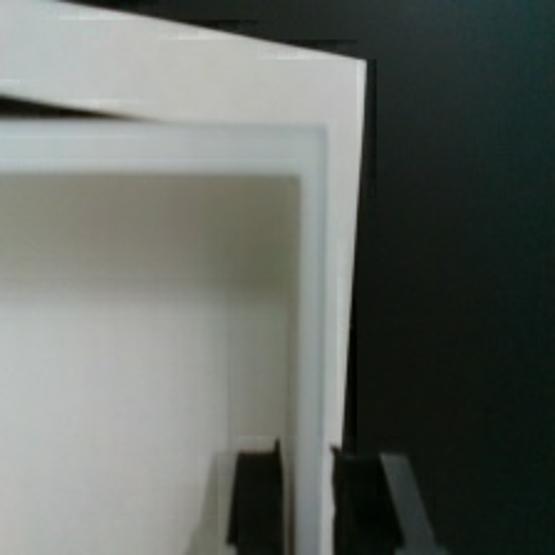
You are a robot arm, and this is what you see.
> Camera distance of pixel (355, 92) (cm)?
15.0 cm
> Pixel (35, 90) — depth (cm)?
14.3 cm
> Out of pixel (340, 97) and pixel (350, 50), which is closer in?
pixel (340, 97)
